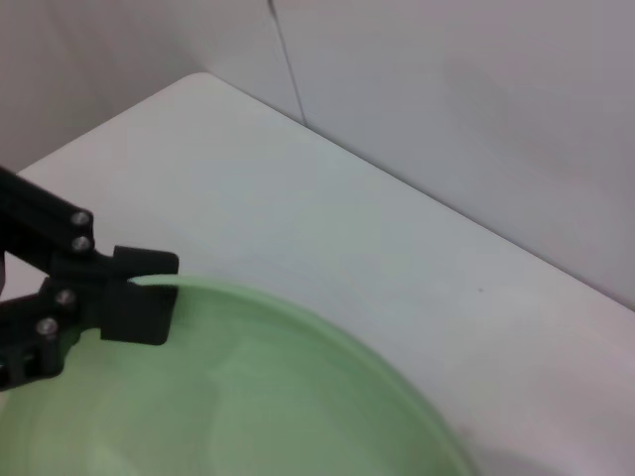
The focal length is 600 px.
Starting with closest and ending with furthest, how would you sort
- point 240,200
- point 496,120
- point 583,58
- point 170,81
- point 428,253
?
point 583,58 → point 496,120 → point 428,253 → point 240,200 → point 170,81

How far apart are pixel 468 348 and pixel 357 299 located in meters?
0.092

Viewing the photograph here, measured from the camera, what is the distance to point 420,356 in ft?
1.361

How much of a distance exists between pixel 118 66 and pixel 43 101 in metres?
0.195

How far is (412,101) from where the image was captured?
45.9cm

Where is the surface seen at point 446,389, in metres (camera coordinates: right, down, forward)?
(0.080, 0.098, 0.394)

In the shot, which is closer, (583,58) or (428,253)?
(583,58)

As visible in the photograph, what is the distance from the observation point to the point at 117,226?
58.1 cm

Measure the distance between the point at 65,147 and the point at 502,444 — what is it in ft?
1.890

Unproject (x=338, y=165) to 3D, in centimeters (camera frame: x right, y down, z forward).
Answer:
(1.4, -7.2, 57.9)

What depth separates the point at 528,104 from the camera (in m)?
0.370

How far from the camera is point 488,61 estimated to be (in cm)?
37.4

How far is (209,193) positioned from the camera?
58.8cm

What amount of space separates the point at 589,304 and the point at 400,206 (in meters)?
0.173

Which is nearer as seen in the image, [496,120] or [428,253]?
[496,120]

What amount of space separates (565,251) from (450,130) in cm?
11.9

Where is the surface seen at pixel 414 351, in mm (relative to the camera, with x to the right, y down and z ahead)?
(63, 78, 418)

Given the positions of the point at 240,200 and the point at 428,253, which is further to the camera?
the point at 240,200

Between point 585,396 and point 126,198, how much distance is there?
1.484 feet

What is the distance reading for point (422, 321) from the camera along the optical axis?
43.4 centimetres

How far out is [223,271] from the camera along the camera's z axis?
1.674 ft

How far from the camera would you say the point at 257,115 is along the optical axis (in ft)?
2.192

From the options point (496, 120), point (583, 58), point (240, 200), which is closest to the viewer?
point (583, 58)
